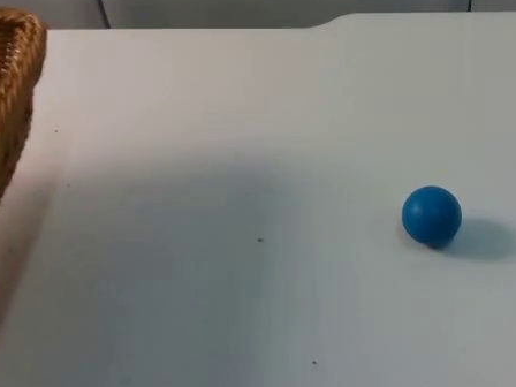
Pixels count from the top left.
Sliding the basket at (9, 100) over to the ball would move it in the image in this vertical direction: down.
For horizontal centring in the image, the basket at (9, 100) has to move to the right.
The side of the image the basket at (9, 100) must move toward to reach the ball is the right.
